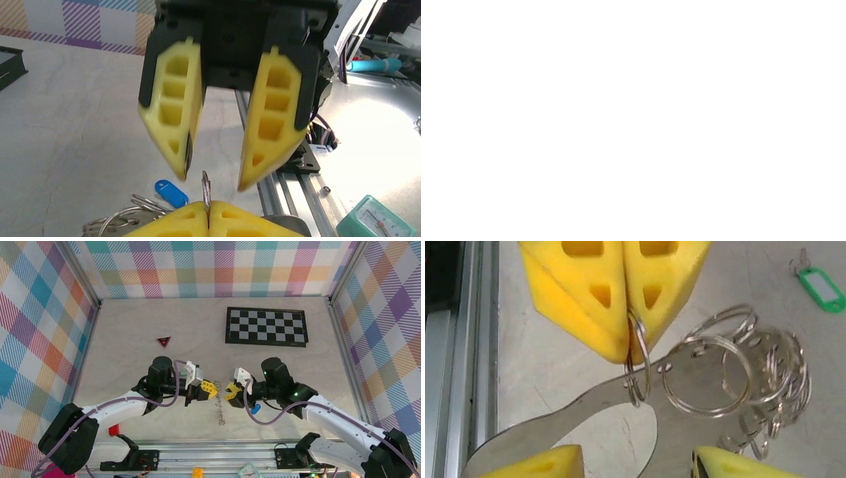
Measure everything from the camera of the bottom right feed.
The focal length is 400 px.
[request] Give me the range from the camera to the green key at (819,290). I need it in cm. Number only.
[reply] 32.5
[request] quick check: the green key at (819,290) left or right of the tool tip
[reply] right
